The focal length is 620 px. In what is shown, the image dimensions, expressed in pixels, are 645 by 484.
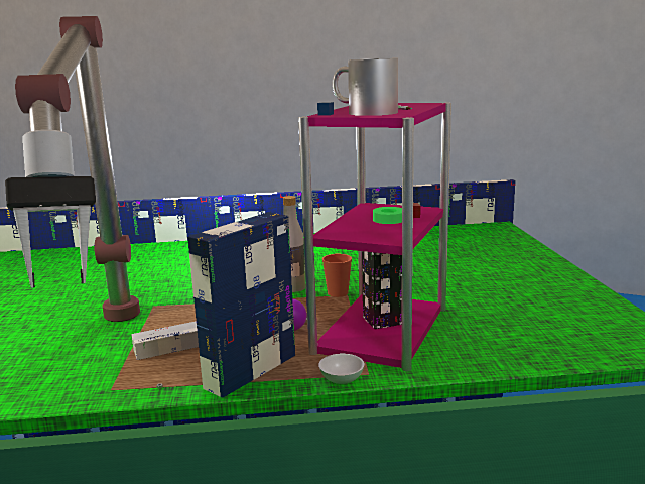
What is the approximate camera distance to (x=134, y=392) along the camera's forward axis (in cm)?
108.0

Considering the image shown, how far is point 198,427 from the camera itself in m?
0.761

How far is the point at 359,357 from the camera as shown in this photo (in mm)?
1161

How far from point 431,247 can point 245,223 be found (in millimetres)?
873

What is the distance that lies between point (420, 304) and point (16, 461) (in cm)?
87.1

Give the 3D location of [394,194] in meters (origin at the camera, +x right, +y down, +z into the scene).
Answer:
(0.232, -0.154, 1.985)

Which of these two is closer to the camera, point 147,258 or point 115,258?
point 115,258

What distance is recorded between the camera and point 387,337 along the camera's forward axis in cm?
121.9

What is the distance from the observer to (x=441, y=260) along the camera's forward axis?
1336 millimetres

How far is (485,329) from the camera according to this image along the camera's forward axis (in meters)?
1.276

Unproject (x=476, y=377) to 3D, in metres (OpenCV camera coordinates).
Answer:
(0.272, 0.240, 1.091)

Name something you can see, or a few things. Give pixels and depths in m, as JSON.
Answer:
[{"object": "box", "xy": [242, 300], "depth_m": 1.051}, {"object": "bowl", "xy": [341, 367], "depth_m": 1.124}]

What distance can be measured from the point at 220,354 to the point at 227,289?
110mm

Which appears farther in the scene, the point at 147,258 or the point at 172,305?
the point at 147,258

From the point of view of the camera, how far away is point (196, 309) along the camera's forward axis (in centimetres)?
103.5

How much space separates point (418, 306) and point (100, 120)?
777mm

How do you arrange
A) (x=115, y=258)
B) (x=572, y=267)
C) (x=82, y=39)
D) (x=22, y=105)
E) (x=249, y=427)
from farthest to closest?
(x=572, y=267) > (x=115, y=258) > (x=82, y=39) > (x=22, y=105) > (x=249, y=427)

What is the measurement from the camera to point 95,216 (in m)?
1.911
